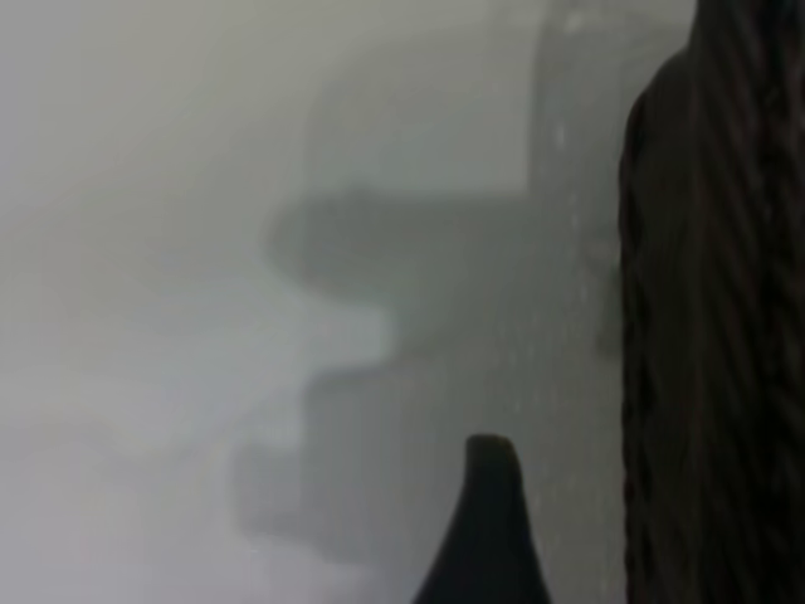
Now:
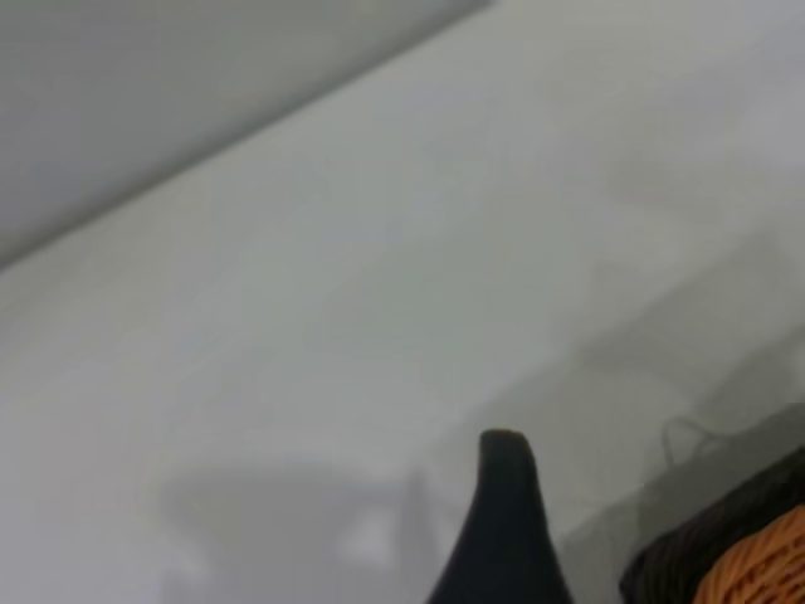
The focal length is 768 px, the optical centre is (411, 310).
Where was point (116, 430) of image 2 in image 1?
out of view
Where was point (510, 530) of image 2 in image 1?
on the gripper
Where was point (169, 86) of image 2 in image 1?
out of view
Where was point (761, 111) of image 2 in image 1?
out of view
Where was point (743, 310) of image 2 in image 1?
out of view
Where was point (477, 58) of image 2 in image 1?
out of view
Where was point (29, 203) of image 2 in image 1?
out of view
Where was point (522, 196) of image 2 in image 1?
out of view
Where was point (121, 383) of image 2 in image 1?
out of view
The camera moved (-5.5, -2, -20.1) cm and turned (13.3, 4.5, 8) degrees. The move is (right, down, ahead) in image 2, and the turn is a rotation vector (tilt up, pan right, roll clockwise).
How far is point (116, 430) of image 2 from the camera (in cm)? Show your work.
In image 1: out of view, so can't triangulate
Estimated depth ≈ 39.4 cm
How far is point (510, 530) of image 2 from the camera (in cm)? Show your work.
In image 1: it moves with the camera, so can't triangulate
Estimated depth ≈ 9.6 cm
